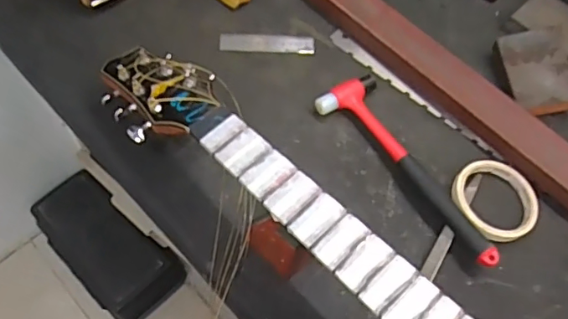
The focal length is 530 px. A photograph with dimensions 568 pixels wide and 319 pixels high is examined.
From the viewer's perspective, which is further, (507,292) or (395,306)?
(507,292)

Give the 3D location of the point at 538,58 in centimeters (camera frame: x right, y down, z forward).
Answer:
(29.9, -11.9, 63.8)

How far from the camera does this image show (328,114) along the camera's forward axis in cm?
63.0

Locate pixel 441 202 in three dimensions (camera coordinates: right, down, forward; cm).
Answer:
(16.7, 4.5, 56.8)

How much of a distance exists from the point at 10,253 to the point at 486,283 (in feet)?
3.858

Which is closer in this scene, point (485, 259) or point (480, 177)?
point (485, 259)

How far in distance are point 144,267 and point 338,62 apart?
0.704 meters

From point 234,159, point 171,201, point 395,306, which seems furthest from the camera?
point 171,201

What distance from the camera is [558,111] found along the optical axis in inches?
24.88

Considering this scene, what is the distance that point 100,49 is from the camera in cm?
64.6

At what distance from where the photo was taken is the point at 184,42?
0.679m

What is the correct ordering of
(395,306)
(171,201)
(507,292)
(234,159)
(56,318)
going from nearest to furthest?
(395,306) → (234,159) → (507,292) → (171,201) → (56,318)

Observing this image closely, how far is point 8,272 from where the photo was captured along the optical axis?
1292 mm

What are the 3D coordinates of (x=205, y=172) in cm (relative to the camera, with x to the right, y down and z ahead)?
(-8.9, 1.4, 59.7)

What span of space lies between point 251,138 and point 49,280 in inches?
40.40

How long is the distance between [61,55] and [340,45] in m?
0.352

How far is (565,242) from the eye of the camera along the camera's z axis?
567 mm

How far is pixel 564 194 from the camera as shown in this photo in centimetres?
56.8

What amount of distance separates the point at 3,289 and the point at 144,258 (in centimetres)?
42.1

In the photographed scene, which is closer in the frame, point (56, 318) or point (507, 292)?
point (507, 292)

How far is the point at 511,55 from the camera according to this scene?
64.3 cm

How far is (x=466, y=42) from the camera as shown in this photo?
74.3cm

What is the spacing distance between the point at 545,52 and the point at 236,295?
45.5 centimetres
